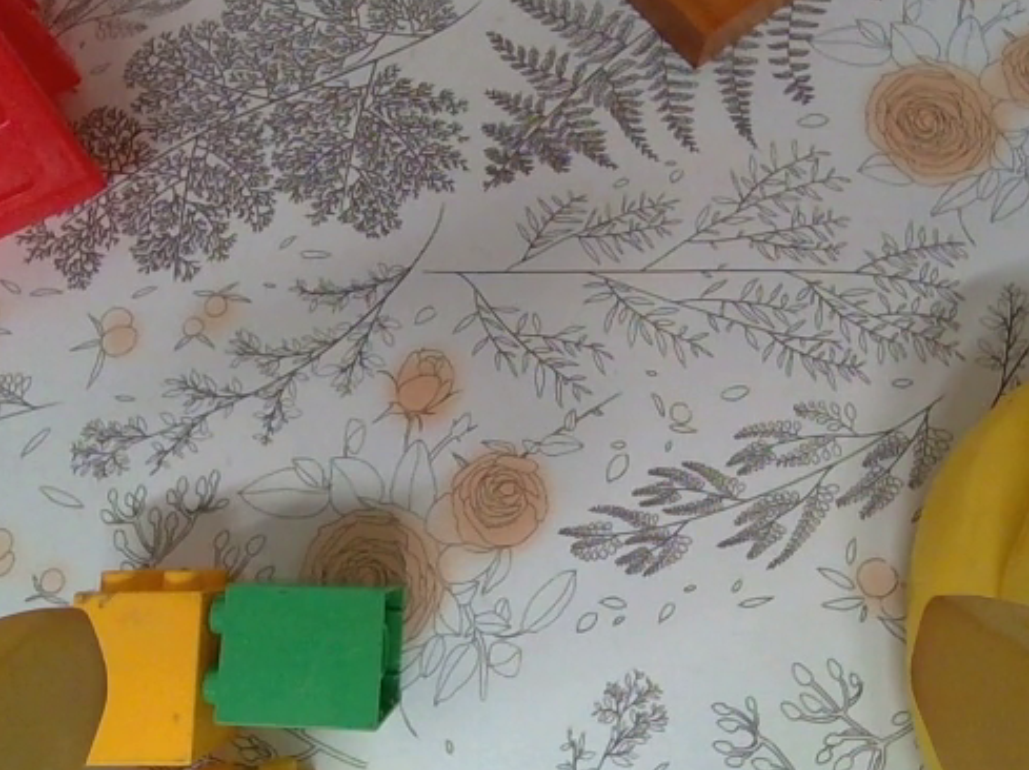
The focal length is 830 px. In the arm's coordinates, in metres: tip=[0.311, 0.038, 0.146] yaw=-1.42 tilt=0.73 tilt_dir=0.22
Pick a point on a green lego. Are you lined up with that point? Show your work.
Green lego: at (310, 655)
Where the gripper would land if it went straight down: (539, 607)
Offset right in the image ≈ -0.053 m
Offset up in the image ≈ -0.009 m
Image right, in the arm's axes = (cos(yaw), sin(yaw)) = (cos(-1.42), sin(-1.42)) = (0.150, -0.989)
Image up, in the arm's axes = (-sin(yaw), cos(yaw)) = (0.989, 0.150)
Move = offset right · image right + offset up · image up = -0.053 · (0.150, -0.989) + (-0.009) · (0.989, 0.150) = (-0.017, 0.051) m
Goal = tip + move = (0.311, 0.038) + (-0.017, 0.051) = (0.294, 0.089) m
Distance to move = √((-0.017)² + 0.051²) = 0.054 m
Lined up (within 0.02 m)? 0.054 ≥ 0.02, so no
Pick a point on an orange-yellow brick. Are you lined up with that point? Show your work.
Orange-yellow brick: at (150, 613)
Where the gripper would land if it went straight down: (539, 607)
Offset right in the image ≈ -0.092 m
Offset up in the image ≈ 0.001 m
Image right, in the arm's axes = (cos(yaw), sin(yaw)) = (cos(-1.42), sin(-1.42)) = (0.150, -0.989)
Image up, in the arm's axes = (-sin(yaw), cos(yaw)) = (0.989, 0.150)
Move = offset right · image right + offset up · image up = -0.092 · (0.150, -0.989) + 0.001 · (0.989, 0.150) = (-0.013, 0.091) m
Goal = tip + move = (0.311, 0.038) + (-0.013, 0.091) = (0.298, 0.129) m
Distance to move = √((-0.013)² + 0.091²) = 0.092 m
Lined up (within 0.02 m)? 0.092 ≥ 0.02, so no
